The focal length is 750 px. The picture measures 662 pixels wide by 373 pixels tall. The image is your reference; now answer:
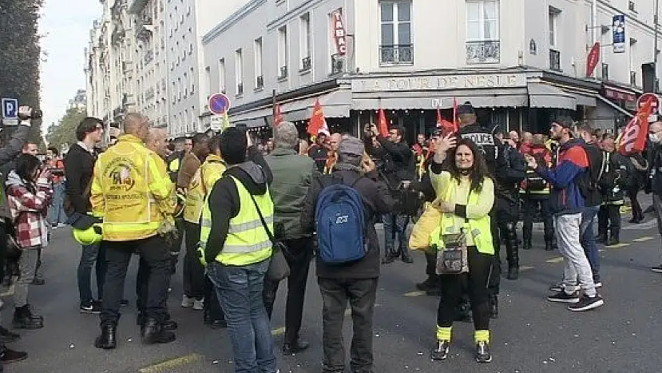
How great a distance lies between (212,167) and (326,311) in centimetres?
183

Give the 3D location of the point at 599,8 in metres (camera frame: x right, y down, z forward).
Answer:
(10.24, -6.80, 28.28)

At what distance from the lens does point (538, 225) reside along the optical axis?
14146 millimetres

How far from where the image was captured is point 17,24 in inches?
1202

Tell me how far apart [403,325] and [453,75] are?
1655cm

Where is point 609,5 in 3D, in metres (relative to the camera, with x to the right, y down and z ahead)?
(11.11, -7.19, 29.52)

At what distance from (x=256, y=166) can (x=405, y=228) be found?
5598 millimetres

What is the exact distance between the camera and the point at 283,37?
29.9m

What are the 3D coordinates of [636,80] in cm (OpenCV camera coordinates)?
(1395, -484, 3383)

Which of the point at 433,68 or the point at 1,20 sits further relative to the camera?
the point at 1,20

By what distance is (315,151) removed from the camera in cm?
1253

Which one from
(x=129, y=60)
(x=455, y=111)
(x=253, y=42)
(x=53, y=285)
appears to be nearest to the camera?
(x=455, y=111)

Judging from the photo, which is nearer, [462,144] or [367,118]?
[462,144]

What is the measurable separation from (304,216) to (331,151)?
5.32m

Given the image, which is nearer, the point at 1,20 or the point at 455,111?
the point at 455,111

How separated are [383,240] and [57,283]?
5225mm

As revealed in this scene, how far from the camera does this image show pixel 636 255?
34.4 feet

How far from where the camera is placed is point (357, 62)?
23093 mm

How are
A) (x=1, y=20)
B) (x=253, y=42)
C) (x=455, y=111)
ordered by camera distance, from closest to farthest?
(x=455, y=111) < (x=1, y=20) < (x=253, y=42)

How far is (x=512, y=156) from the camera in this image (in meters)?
8.34

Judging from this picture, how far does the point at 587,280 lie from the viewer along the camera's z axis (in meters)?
7.28

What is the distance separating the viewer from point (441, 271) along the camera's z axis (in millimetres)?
5636

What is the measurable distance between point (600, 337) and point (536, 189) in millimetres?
4859
